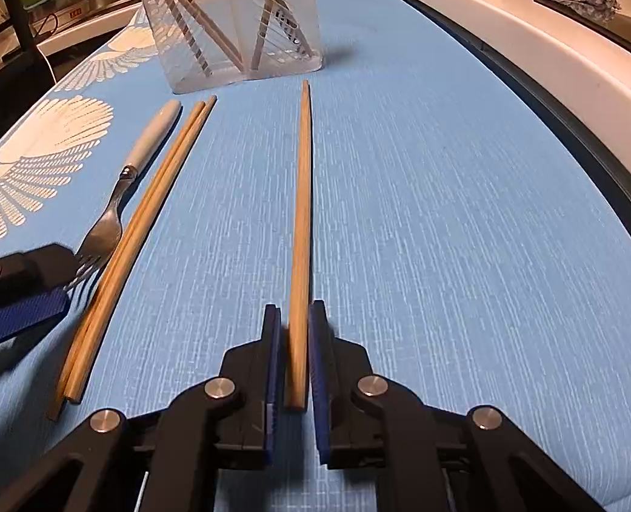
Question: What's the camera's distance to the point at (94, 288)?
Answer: 14.9 cm

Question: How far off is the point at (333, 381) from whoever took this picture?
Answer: 8.6 cm

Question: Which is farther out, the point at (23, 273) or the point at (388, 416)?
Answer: The point at (23, 273)

